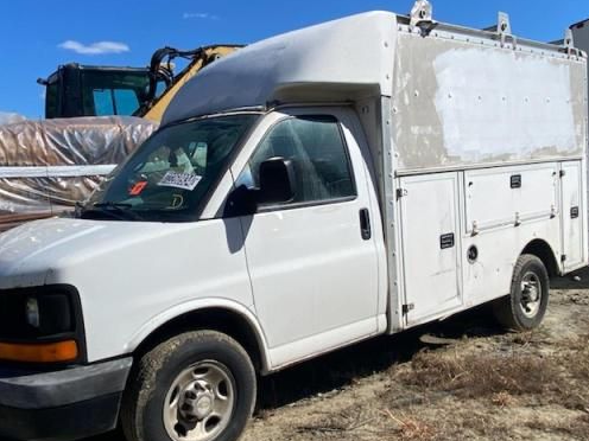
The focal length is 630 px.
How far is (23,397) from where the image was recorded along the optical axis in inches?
117

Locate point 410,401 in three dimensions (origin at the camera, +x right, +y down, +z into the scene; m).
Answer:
(0.81, 1.27, 4.48)

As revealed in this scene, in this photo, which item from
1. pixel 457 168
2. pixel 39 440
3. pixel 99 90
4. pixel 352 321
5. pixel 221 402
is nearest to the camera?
pixel 39 440

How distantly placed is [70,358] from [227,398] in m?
0.98

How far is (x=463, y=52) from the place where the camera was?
5.17 meters

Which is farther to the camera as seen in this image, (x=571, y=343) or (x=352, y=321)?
(x=571, y=343)

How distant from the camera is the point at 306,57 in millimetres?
4069

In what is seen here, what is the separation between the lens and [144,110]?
9.12 metres

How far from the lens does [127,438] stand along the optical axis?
334cm

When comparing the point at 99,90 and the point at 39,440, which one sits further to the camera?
the point at 99,90

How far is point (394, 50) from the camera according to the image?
4540mm

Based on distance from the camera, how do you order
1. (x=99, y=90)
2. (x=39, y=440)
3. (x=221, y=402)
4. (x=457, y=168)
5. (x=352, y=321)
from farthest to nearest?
(x=99, y=90) → (x=457, y=168) → (x=352, y=321) → (x=221, y=402) → (x=39, y=440)

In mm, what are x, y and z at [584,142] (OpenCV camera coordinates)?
(2977, -800, 6619)

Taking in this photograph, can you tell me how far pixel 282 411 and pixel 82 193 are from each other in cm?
368

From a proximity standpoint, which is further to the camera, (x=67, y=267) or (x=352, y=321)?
(x=352, y=321)

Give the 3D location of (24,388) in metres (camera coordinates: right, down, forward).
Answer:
(-1.30, 0.81, 2.98)

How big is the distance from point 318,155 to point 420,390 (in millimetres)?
1906

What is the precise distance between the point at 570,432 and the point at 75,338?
2.98m

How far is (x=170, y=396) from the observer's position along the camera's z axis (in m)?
3.41

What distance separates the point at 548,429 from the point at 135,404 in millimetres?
2519

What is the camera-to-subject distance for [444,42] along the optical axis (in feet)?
16.4

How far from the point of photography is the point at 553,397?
4.45 metres

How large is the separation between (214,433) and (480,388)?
2.05 meters
